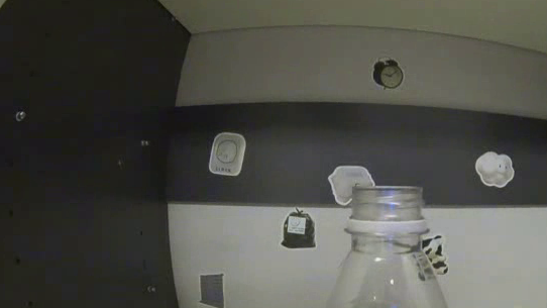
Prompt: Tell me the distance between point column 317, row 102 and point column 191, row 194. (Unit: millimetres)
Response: 171 mm

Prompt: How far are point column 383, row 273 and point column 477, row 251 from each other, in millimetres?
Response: 243 mm

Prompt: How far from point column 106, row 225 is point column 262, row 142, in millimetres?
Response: 177 mm

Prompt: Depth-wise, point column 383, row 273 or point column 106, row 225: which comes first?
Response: point column 383, row 273

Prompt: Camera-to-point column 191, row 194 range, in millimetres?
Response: 340 mm

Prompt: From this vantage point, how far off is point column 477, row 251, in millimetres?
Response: 270 mm

